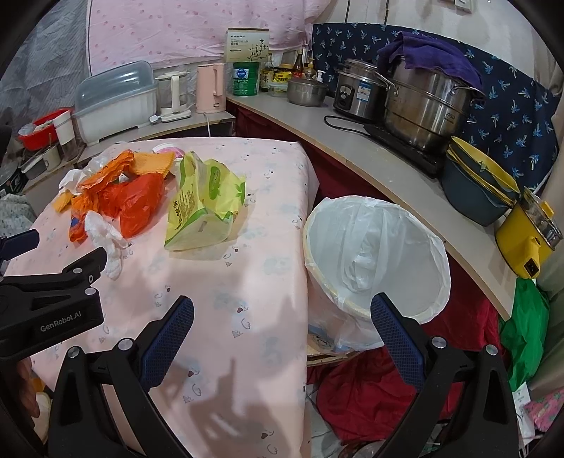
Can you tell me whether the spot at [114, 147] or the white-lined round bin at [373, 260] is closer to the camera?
The white-lined round bin at [373, 260].

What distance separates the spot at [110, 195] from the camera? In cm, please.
28.9 cm.

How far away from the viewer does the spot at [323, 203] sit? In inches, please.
14.2 in.

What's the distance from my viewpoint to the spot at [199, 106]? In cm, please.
82.6 cm.

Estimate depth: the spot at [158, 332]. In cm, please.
7.3 cm.

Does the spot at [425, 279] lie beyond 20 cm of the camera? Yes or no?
Yes.

